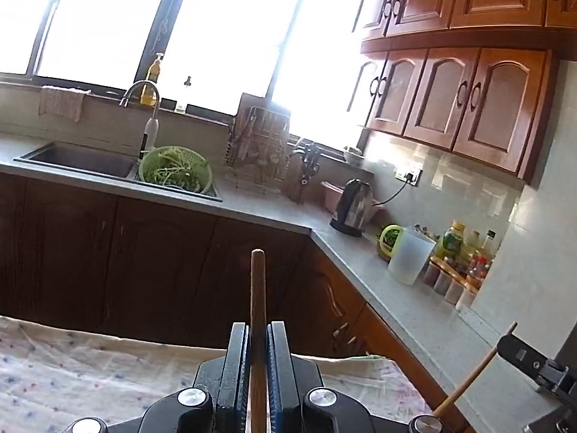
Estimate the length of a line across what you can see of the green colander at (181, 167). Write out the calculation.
Physical size ≈ 30.3 cm
Edge pixels: (142, 160), (212, 174)
Apparent size = √((212 − 142)² + (174 − 160)²) = 71 px
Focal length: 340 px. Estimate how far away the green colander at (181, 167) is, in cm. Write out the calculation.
Distance from the camera = focal length × physical size ÷ apparent size = 340 × 30.3 ÷ 71 = 145.1 cm
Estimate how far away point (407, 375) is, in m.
0.70
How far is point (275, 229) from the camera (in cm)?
128.0
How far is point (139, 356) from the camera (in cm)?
48.1
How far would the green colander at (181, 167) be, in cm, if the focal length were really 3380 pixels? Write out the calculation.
Distance from the camera = focal length × physical size ÷ apparent size = 3380 × 30.3 ÷ 71 = 1442.5 cm
